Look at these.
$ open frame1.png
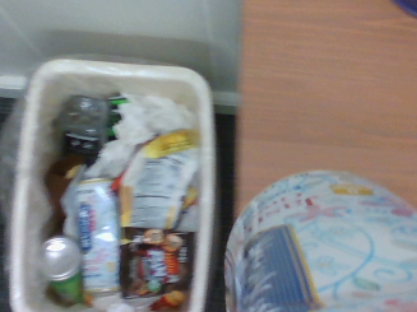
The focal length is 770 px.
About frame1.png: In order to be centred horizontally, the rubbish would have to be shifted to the right.
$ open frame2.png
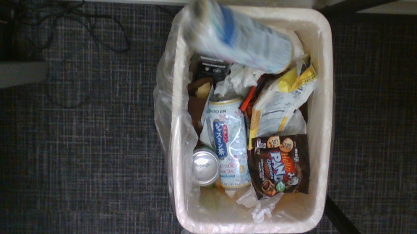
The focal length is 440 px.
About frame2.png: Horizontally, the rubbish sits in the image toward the right.
